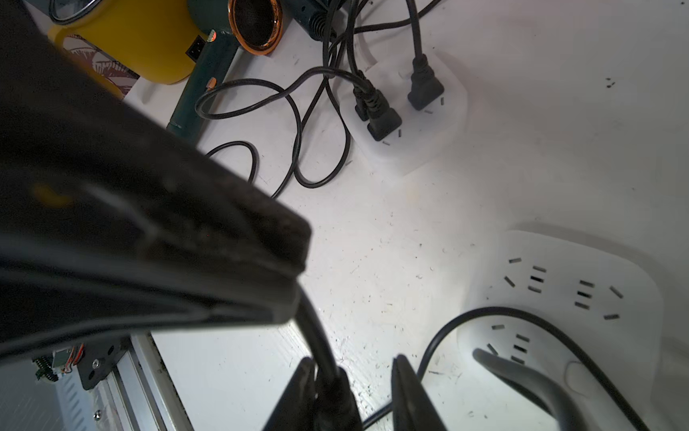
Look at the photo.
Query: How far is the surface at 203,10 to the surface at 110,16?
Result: Best guess: 10.0cm.
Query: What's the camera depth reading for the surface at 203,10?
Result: Approximately 33.9cm.
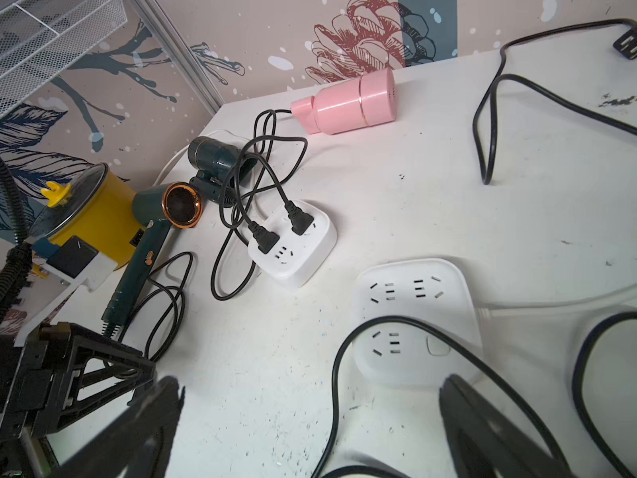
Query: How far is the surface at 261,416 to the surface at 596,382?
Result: Best guess: 26.2cm.
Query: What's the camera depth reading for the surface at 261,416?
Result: Approximately 25.9cm.
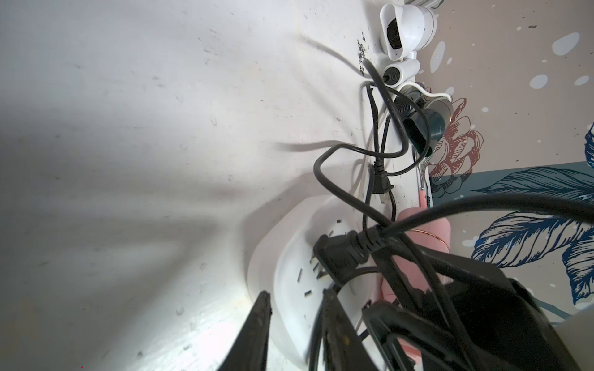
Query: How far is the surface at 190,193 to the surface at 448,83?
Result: Best guess: 62.8cm.
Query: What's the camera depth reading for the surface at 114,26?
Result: Approximately 9.6cm.
